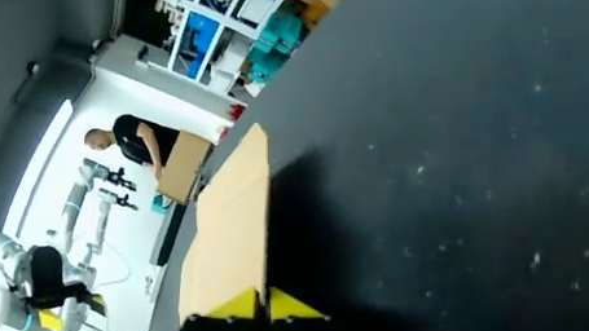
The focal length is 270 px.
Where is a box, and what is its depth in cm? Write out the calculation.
Position in the image: (192, 148)
Edge pixels: (170, 197), (196, 136)
Size in pixels = √((196 − 170)² + (197 − 136)²) = 66 px
Real size ≈ 34.2 cm
Depth = focal length × real size ÷ size in pixels = 270 × 34.2 ÷ 66 = 139.9 cm
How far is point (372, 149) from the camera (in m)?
0.136
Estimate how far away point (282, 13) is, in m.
2.184
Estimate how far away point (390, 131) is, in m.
0.127
